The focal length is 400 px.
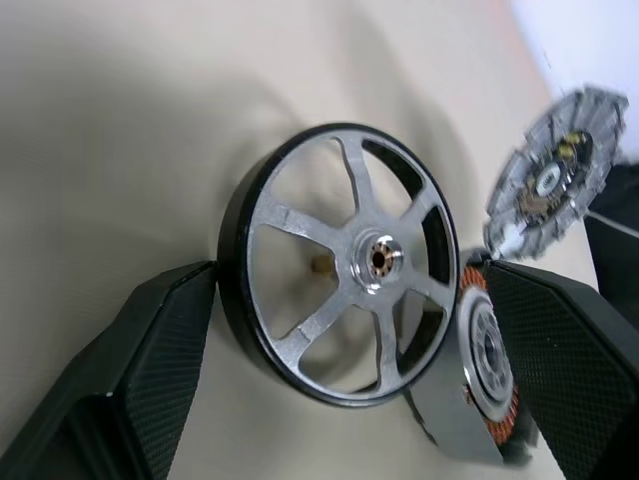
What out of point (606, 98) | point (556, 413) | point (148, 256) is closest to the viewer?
point (556, 413)

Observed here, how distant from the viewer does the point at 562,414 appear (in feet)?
0.229

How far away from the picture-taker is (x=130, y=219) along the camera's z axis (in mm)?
92

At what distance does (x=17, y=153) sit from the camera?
0.078m

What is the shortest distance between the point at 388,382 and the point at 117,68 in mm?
107

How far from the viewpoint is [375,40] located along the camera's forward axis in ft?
0.710

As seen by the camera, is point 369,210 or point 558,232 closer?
point 369,210

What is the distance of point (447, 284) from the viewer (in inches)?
4.72

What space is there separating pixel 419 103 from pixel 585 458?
0.697 feet

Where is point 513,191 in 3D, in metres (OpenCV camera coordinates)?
(0.088, -0.023, 0.174)

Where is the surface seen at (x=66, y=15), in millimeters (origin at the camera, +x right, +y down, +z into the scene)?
(-61, -55, 92)

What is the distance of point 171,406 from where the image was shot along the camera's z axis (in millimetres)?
70

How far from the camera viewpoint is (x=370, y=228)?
105 millimetres

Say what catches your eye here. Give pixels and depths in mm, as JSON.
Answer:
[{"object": "spoked rotor", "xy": [339, 262], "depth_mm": 98}]

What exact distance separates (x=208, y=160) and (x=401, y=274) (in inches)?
2.51

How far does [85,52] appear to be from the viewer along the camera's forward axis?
0.093 m

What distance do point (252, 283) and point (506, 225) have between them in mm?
144

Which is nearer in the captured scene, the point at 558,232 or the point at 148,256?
the point at 148,256
